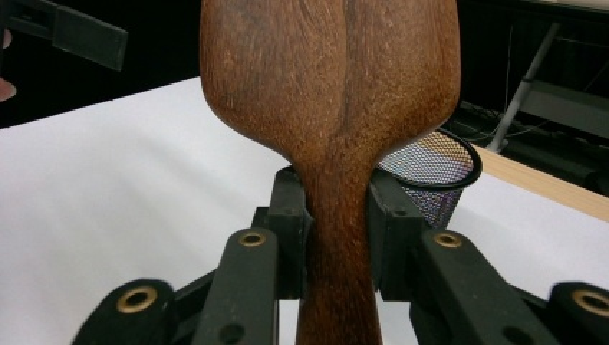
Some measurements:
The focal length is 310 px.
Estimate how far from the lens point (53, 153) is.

0.365m

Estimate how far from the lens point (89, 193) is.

0.315m

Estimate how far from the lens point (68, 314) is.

0.218m

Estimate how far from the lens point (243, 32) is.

0.074m

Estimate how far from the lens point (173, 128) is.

0.420m

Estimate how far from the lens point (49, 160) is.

0.353m

